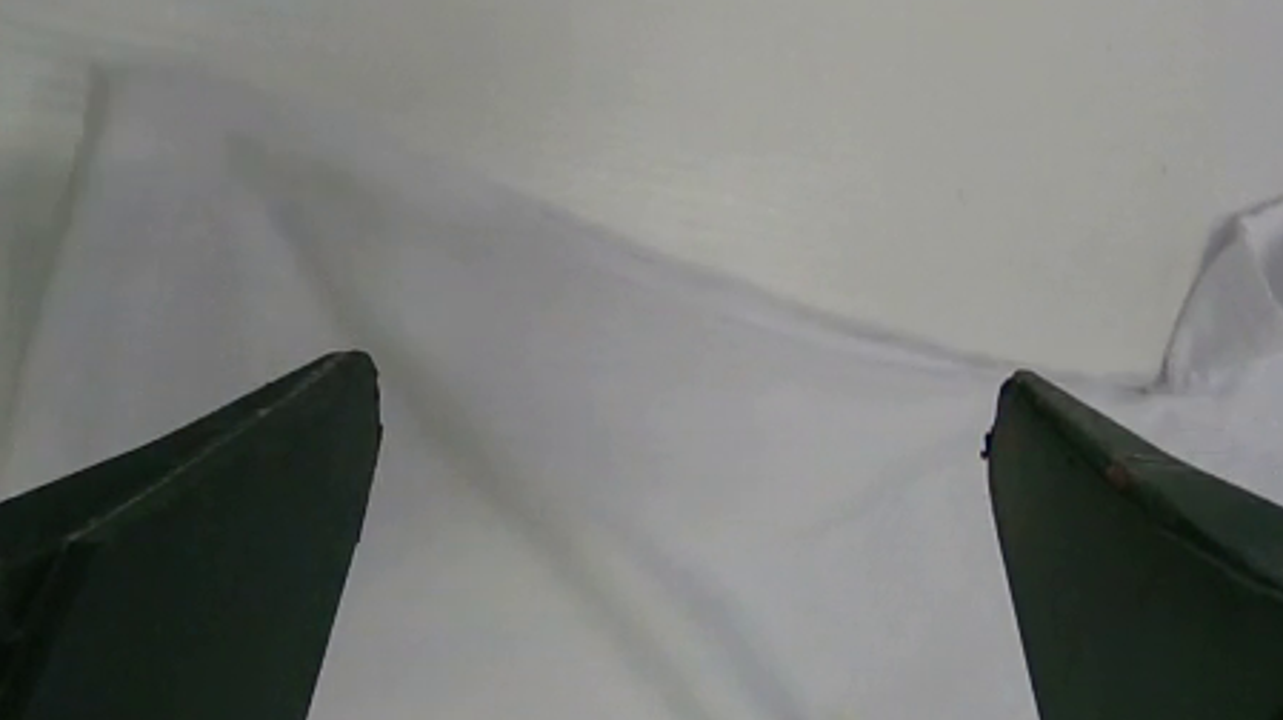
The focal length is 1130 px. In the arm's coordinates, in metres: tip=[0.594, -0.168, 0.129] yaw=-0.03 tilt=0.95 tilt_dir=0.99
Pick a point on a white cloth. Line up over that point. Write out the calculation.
White cloth: pixel (675, 667)
Spot straight below the gripper: (402, 290)
Error right in the image ≈ 0.072 m
Error up in the image ≈ -0.106 m
Image right, in the arm's axes = (cos(yaw), sin(yaw)) = (cos(-0.03), sin(-0.03)) = (1.000, -0.030)
Image up, in the arm's axes = (-sin(yaw), cos(yaw)) = (0.030, 1.000)
Move = error right × image right + error up × image up = 0.072 × (1.000, -0.030) + (-0.106) × (0.030, 1.000) = (0.069, -0.108) m
New position = tip + move = (0.594, -0.168) + (0.069, -0.108) = (0.663, -0.276) m
Distance to move = √(0.069² + (-0.108)²) = 0.128 m
Already lined up (within 0.02 m)? 0.128 ≥ 0.02, so no
